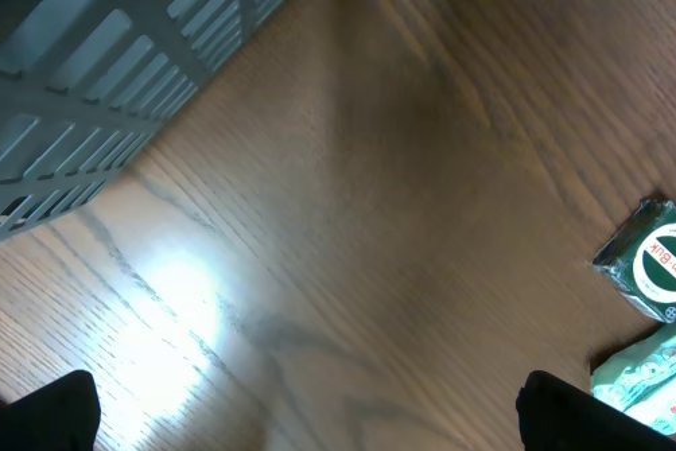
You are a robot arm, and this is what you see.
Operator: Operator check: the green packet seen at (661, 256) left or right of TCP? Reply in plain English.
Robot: Measured against the claw, the green packet seen at (661, 256) lies right.
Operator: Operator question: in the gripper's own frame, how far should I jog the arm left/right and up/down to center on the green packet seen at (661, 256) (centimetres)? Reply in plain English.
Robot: To line the gripper up with the green packet seen at (661, 256) in its own frame, it should move 24.5 cm to the right and 6.7 cm down.
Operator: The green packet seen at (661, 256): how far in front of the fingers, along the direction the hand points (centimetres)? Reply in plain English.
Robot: The approach-axis offset between the TCP and the green packet seen at (661, 256) is 19.3 cm.
